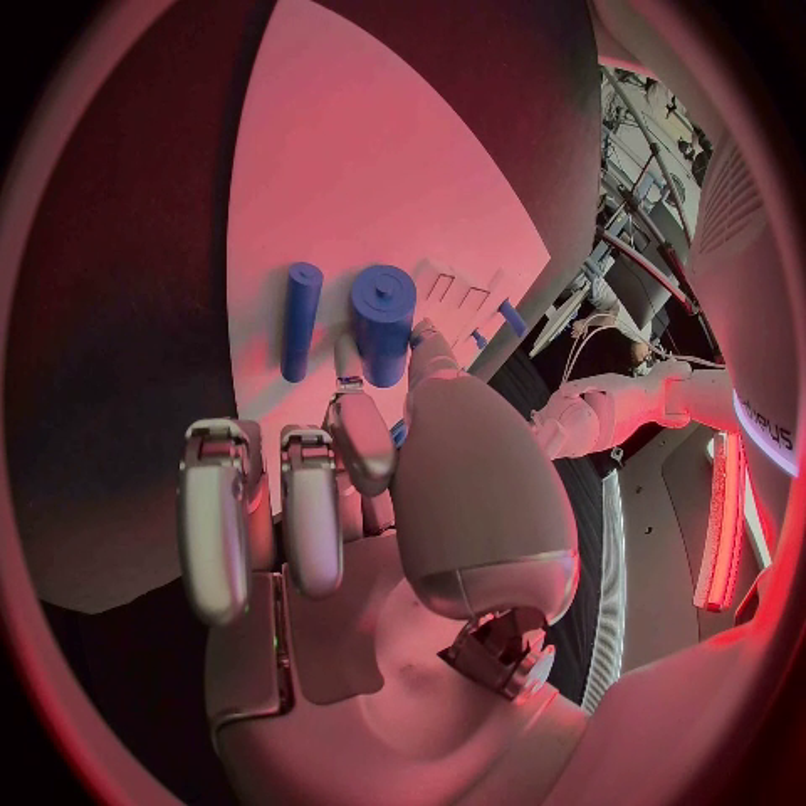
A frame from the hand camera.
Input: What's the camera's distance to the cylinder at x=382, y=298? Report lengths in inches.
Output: Somewhere near 4.1 in.
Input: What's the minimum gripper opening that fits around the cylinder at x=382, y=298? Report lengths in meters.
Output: 0.028 m
